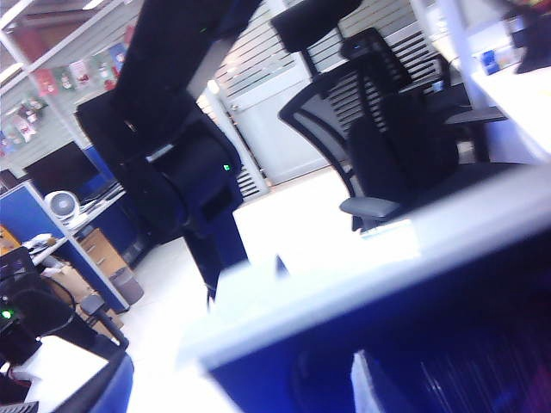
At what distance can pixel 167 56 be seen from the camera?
242 mm

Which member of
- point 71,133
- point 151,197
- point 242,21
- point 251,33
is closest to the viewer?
point 242,21

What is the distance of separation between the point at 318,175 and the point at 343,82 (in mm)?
1993

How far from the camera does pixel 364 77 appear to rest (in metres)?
1.35

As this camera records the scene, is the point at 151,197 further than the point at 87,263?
No

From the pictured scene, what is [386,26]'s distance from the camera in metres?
2.28

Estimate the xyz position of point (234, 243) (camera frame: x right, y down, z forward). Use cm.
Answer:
(-4.4, 3.8, 37.9)

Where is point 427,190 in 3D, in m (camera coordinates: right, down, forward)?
(0.507, -0.050, 1.354)

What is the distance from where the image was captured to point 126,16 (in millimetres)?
3121

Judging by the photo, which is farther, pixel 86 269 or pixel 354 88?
pixel 86 269

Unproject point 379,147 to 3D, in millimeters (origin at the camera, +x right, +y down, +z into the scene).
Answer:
(332, -194, 1320)

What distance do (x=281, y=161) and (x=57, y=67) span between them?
80.82 inches

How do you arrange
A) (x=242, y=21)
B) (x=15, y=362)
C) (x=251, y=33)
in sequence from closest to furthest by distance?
(x=242, y=21) < (x=15, y=362) < (x=251, y=33)

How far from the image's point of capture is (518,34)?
3.598ft

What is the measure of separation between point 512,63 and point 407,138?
36.6 cm

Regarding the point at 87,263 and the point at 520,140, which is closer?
the point at 520,140

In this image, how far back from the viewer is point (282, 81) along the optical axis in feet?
9.10

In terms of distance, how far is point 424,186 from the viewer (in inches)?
53.81

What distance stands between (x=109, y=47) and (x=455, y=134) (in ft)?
9.55

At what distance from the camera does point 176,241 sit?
13.411ft

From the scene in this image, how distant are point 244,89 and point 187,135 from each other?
266.2 centimetres

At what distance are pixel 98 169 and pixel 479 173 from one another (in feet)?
11.18

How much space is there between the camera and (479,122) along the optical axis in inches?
47.15
